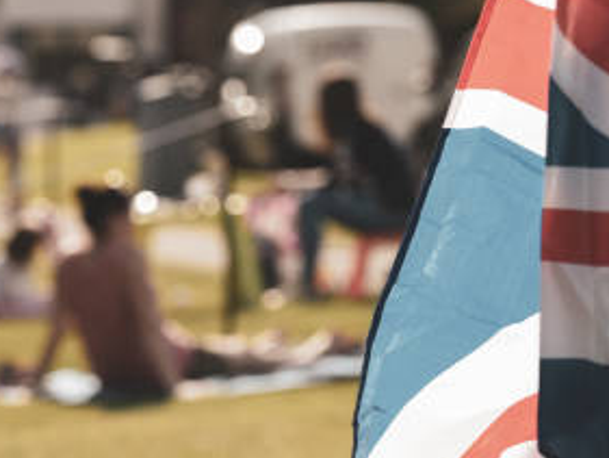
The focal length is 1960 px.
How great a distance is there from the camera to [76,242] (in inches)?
646

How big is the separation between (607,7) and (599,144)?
0.22 m

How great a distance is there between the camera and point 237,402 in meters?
9.20

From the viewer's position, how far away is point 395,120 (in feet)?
88.9

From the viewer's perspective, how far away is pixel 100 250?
9264 mm

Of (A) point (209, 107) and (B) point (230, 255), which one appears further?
(A) point (209, 107)

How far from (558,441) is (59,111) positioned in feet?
50.6

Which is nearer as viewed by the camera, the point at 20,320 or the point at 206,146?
the point at 20,320

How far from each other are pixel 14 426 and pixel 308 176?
17.8ft

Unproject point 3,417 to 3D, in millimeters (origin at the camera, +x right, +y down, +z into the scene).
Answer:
(-1437, 901, 9283)

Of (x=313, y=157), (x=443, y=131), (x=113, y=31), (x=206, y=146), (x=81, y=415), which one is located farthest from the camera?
(x=113, y=31)

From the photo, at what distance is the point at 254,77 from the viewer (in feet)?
93.2

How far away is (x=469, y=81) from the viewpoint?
11.0ft

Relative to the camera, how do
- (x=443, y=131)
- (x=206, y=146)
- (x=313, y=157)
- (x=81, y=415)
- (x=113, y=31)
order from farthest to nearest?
(x=113, y=31) > (x=206, y=146) > (x=313, y=157) > (x=81, y=415) > (x=443, y=131)

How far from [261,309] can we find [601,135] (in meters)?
9.72

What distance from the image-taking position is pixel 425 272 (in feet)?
11.0

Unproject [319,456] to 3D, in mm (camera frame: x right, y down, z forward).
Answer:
(58, 880, 7596)

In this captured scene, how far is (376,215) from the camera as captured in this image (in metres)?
12.8

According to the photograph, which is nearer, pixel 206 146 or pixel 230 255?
pixel 230 255

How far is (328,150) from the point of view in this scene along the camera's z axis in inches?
533

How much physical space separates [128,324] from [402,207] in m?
3.70

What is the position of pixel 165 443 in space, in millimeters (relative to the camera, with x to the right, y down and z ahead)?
(-573, 887, 8077)

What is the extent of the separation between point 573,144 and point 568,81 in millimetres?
100
